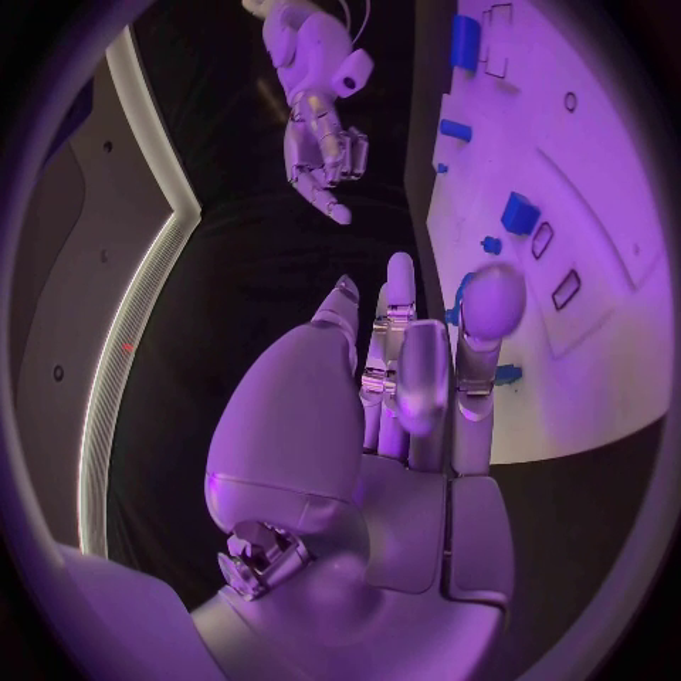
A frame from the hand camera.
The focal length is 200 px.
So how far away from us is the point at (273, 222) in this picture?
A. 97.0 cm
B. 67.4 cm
A
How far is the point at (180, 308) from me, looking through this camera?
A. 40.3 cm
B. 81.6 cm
B
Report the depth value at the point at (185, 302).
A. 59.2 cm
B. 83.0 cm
B
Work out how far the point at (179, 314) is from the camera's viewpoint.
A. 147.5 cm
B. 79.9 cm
B
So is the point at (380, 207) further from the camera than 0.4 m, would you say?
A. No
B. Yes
B
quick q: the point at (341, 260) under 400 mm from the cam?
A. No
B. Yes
A
